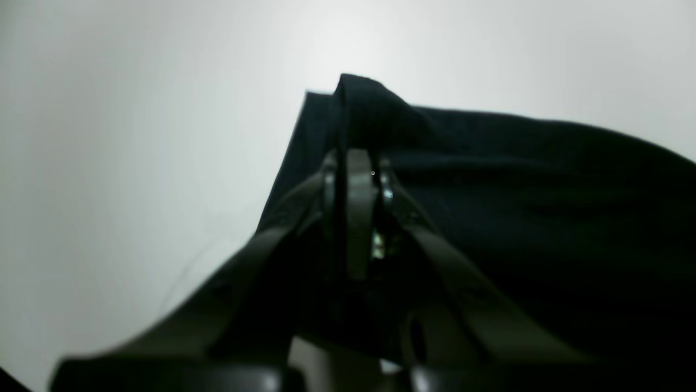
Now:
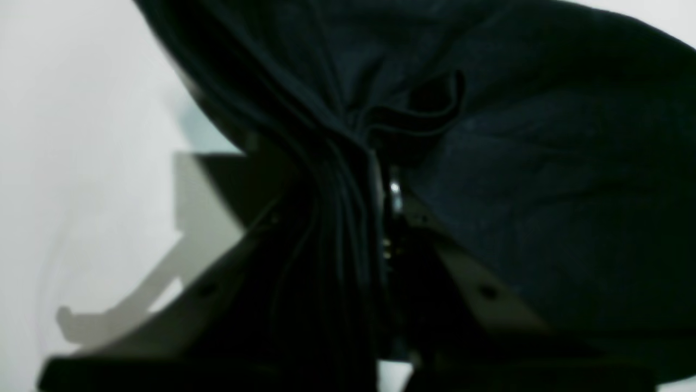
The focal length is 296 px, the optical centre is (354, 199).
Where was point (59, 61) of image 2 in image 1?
[104, 39]
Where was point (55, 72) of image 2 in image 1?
[101, 43]
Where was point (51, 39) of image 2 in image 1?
[105, 30]
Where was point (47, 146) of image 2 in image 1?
[83, 75]
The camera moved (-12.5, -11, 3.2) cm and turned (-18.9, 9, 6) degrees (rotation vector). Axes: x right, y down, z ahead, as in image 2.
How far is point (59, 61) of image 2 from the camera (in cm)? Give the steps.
In image 1: (104, 39)
Lens distortion: small
Without the rotation = (104, 39) rotated by (18.9, -9, -6) degrees = (-127, -131)
Shift in y = -131 − 61 = -192 px
Pixels from centre = -131 − 199 = -330 px
Depth = (focal length × move down − pixels from centre × move ahead) / shift = (296 × (-11) − (-330) × 3.2) / (-192) = (-3256 − (-1056)) / (-192) = -2200 / (-192) = 11.5 cm
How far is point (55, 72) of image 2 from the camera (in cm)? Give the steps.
In image 1: (101, 43)
Lens distortion: small
Without the rotation = (101, 43) rotated by (18.9, -9, -6) degrees = (-129, -123)
Shift in y = -123 − 72 = -195 px
Pixels from centre = -123 − 199 = -322 px
Depth = (focal length × move down − pixels from centre × move ahead) / shift = (296 × (-11) − (-322) × 3.2) / (-195) = (-3256 − (-1030.4)) / (-195) = -2225.6 / (-195) = 11.4 cm
